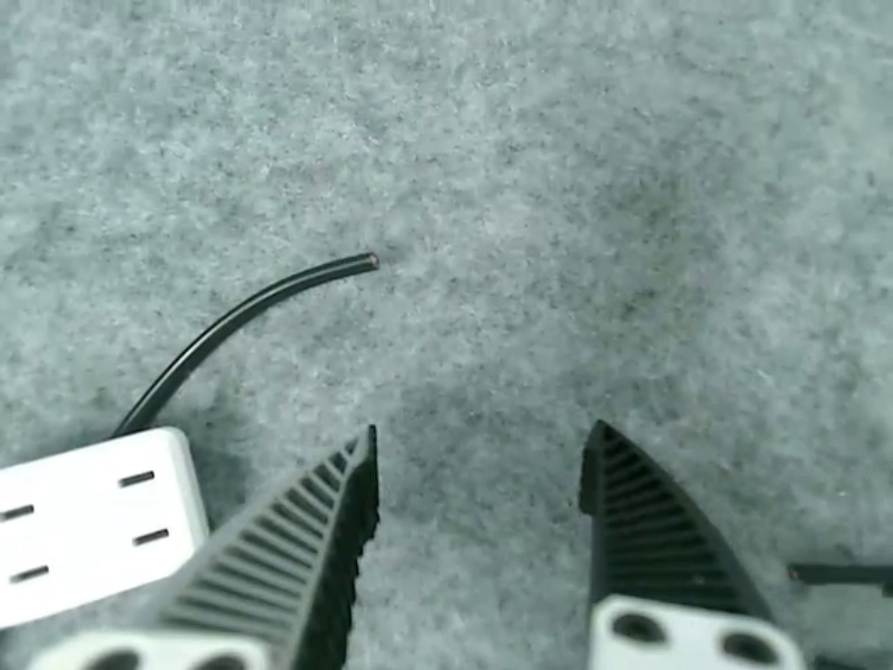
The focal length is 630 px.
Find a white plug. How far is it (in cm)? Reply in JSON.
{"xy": [101, 519], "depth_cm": 11.4}
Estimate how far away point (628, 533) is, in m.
0.093
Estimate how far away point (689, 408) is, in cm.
14.3
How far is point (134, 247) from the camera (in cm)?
14.2
